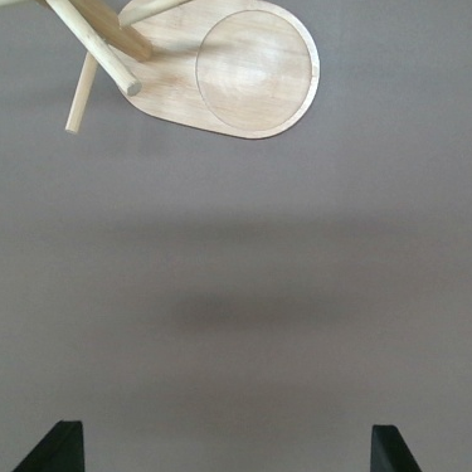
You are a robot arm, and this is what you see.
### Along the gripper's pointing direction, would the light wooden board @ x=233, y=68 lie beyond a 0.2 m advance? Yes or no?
Yes.

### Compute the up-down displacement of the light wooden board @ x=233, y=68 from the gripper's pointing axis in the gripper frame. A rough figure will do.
Up by 0.22 m.

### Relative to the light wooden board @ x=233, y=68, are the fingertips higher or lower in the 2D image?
Lower.

